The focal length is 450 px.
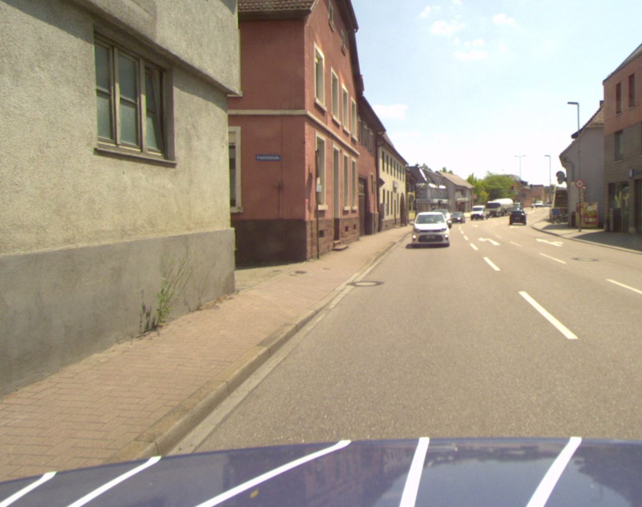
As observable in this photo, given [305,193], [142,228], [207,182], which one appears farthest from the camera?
[305,193]

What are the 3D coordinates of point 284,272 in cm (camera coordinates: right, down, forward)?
(-74, 43, 1174)

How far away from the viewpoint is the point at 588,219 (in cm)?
2849

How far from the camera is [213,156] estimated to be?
7.39m

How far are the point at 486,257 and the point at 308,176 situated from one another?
250 inches

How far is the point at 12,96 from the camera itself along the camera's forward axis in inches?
161

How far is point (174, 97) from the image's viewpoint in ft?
20.6

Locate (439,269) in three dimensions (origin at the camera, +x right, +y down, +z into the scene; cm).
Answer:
(332, 44, 1190)

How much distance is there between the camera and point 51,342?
4.50 m

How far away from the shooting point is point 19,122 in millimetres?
4175

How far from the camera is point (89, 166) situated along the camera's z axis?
4891 mm

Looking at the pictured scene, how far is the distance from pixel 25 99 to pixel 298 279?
7.32 meters

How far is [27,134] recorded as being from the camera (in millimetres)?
4243

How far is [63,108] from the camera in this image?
4.59 meters

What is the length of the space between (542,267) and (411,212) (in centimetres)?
4094

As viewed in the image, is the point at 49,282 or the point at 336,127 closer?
the point at 49,282

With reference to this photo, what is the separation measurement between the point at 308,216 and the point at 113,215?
767 centimetres

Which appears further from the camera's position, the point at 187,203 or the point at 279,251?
the point at 279,251

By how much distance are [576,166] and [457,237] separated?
15061 mm

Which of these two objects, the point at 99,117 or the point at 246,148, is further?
the point at 246,148

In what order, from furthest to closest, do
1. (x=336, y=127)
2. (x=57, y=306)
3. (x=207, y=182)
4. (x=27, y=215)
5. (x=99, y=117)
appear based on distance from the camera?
1. (x=336, y=127)
2. (x=207, y=182)
3. (x=99, y=117)
4. (x=57, y=306)
5. (x=27, y=215)

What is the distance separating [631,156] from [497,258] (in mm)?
14373

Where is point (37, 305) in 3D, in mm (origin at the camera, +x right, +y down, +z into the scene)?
(-2186, 383, 4331)
